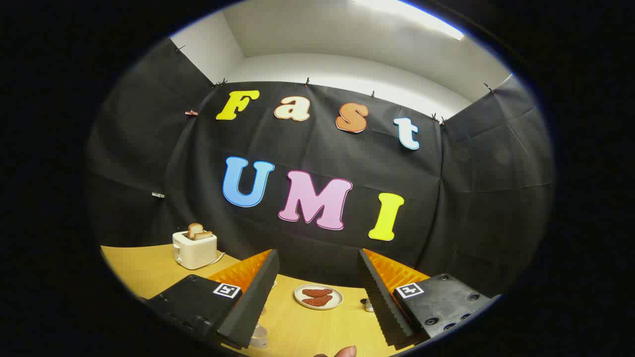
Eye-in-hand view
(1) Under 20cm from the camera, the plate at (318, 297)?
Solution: No
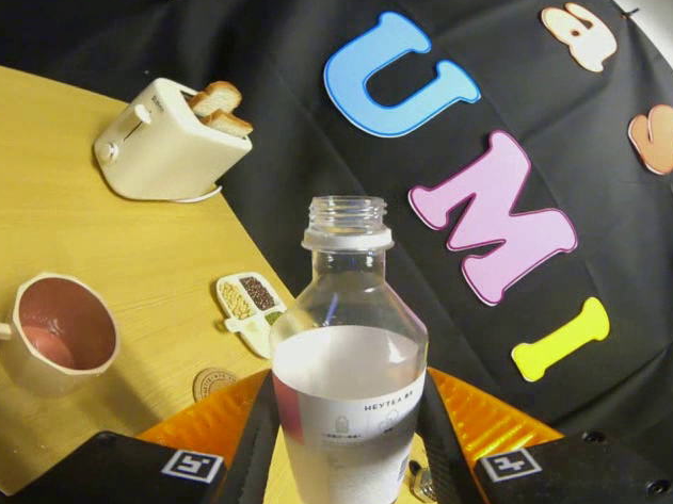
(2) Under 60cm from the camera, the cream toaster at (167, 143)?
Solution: Yes
